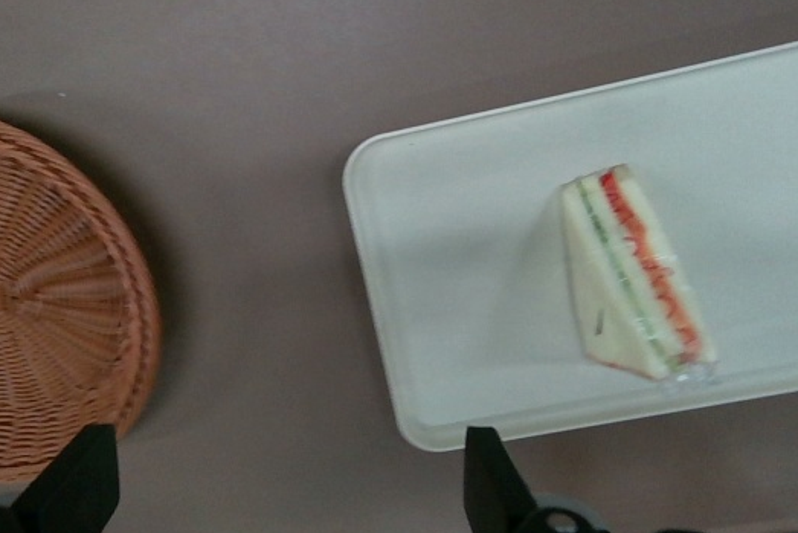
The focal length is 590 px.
the tray at (458, 268) horizontal side vs hand: right
tool tip to the tray at (458, 268) along axis (meters): 0.290
